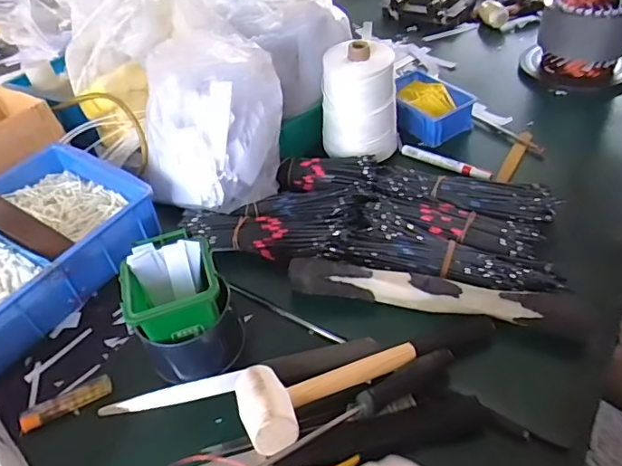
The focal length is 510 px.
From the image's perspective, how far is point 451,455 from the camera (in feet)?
1.533

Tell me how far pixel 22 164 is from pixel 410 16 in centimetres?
88.4

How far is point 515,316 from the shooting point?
0.518 m

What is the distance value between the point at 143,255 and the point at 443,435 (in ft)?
1.086

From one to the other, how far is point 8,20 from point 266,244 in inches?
39.19

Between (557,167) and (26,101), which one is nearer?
(26,101)

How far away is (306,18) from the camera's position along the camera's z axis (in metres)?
0.676

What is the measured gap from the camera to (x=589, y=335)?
0.513 meters

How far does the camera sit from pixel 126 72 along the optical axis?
0.800 metres

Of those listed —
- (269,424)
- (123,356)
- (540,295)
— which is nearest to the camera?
(269,424)

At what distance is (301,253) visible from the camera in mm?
618

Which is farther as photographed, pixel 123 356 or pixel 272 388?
pixel 123 356

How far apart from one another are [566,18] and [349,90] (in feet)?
1.459

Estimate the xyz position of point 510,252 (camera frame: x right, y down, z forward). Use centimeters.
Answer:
(23.0, 2.3, 58.5)

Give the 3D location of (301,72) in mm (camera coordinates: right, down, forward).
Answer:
(-13, -228, 726)

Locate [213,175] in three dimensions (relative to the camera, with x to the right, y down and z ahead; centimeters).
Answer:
(-12.3, -7.3, 65.3)

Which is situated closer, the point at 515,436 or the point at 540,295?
the point at 515,436

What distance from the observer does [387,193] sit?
68.8 cm

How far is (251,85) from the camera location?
0.650 meters

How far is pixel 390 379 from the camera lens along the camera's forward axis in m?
0.493

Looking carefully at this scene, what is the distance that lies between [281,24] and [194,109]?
15.9 centimetres

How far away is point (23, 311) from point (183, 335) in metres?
0.206

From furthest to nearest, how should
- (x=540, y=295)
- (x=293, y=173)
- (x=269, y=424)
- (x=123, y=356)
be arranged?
(x=293, y=173), (x=123, y=356), (x=540, y=295), (x=269, y=424)
